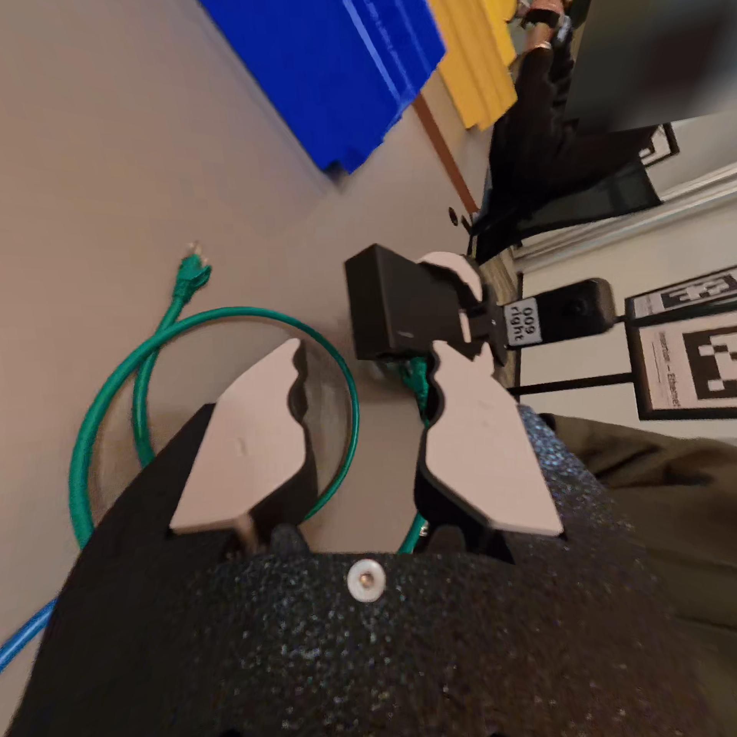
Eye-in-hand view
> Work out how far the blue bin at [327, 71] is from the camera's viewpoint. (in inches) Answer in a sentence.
The estimated depth of the blue bin at [327, 71] from the camera is 9.5 inches.
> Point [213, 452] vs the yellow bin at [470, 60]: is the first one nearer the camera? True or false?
True
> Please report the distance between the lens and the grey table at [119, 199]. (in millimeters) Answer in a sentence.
Along the camera's viewing axis, the grey table at [119, 199] is 179 millimeters out.
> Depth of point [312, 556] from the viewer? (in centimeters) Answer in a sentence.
Point [312, 556] lies at roughly 5.2 centimeters from the camera.
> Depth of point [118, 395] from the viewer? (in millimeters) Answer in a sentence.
The depth of point [118, 395] is 163 millimeters.
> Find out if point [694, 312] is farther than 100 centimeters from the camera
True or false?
False
